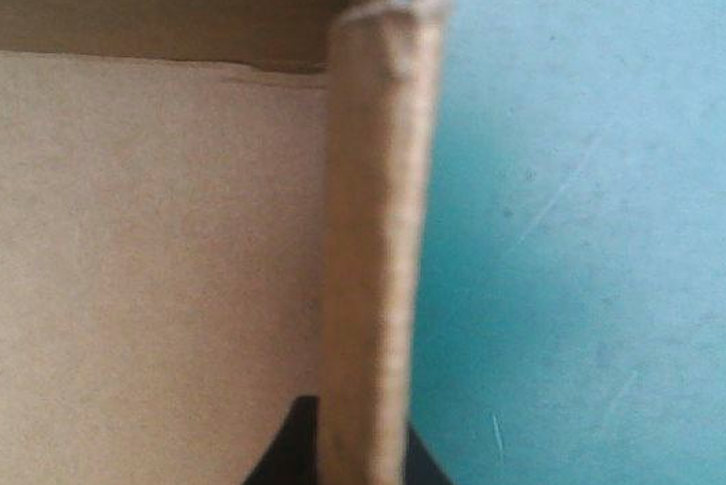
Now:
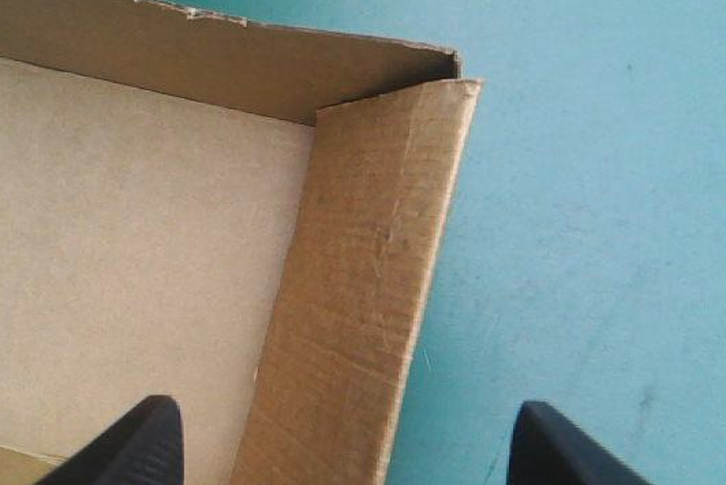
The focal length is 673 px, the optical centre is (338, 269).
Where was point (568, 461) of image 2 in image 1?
on the gripper
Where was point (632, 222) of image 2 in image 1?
out of view
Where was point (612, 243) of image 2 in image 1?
out of view
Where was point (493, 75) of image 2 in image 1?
out of view
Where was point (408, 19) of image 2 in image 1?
out of view
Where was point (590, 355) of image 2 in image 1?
out of view
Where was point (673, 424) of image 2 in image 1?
out of view
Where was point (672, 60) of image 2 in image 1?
out of view
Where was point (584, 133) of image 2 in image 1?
out of view
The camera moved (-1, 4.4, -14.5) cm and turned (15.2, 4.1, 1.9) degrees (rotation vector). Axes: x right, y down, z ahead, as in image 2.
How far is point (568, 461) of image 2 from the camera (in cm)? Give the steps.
Match in image 1: it moves with the camera, so can't triangulate
Depth by eye ≈ 9.6 cm
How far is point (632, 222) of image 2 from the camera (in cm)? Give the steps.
Match in image 1: out of view, so can't triangulate
Depth by eye ≈ 29.7 cm
